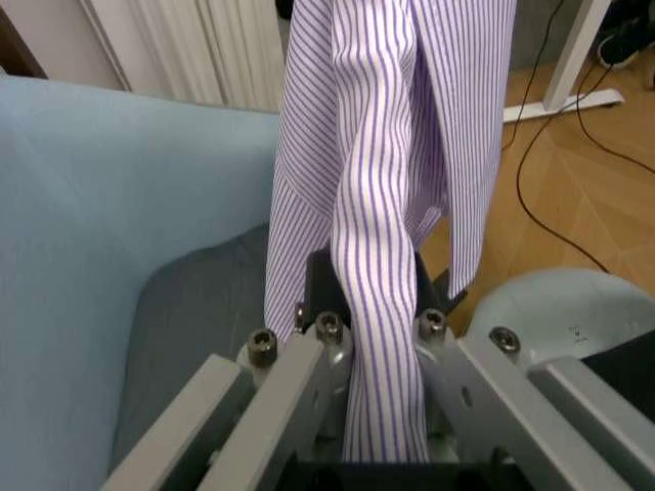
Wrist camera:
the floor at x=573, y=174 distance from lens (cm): 124.2
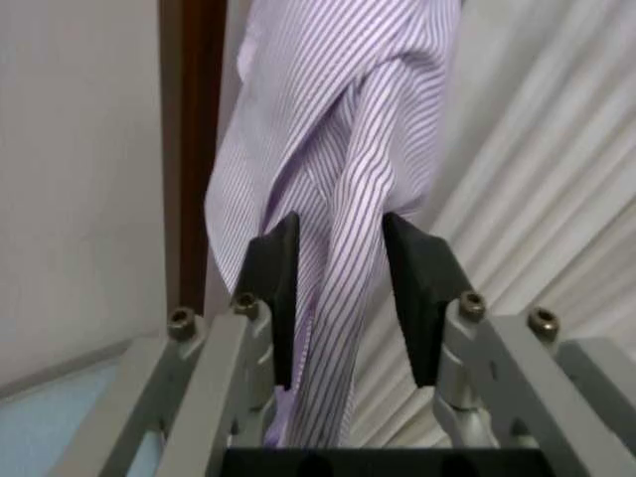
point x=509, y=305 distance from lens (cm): 44.7
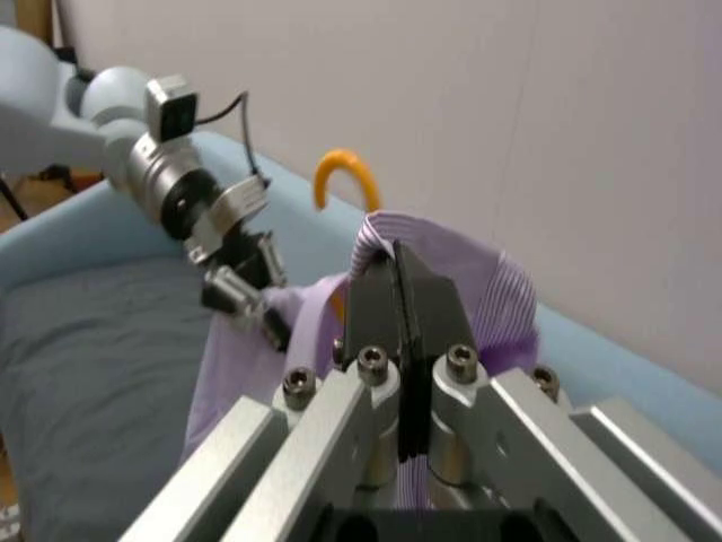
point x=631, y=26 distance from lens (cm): 48.9
